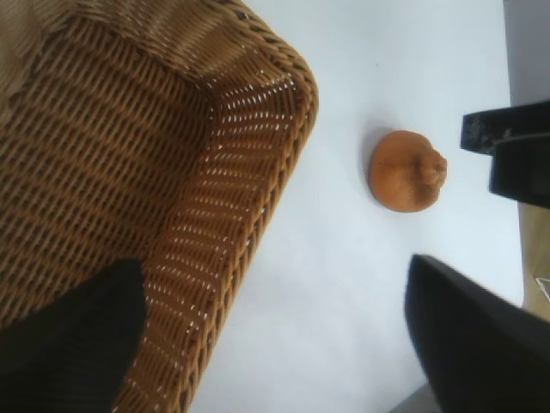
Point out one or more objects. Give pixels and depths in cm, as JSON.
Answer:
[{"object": "orange", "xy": [406, 170], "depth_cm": 44.1}, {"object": "basket", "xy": [258, 172], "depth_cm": 29.9}]

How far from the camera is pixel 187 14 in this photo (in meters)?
0.274

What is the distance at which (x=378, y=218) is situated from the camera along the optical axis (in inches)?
18.92

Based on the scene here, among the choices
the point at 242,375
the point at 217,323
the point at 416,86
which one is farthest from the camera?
the point at 416,86

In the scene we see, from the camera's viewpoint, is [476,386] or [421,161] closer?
[476,386]

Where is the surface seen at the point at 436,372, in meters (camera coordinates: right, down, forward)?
(0.037, 0.043, 0.107)

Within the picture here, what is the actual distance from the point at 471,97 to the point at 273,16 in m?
0.310

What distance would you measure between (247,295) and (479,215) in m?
0.366

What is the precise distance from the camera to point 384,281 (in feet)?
1.615

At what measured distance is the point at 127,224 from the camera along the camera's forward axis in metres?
0.313

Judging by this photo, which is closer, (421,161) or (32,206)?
(32,206)

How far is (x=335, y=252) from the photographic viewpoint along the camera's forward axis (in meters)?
0.447

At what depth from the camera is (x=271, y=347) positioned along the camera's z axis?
0.406 meters

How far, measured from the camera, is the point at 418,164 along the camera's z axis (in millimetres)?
435

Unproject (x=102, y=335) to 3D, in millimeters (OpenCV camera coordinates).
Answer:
(-39, 31, 98)

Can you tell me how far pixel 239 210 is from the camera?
0.291m

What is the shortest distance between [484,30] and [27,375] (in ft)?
2.095

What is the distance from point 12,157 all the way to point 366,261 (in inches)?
13.29
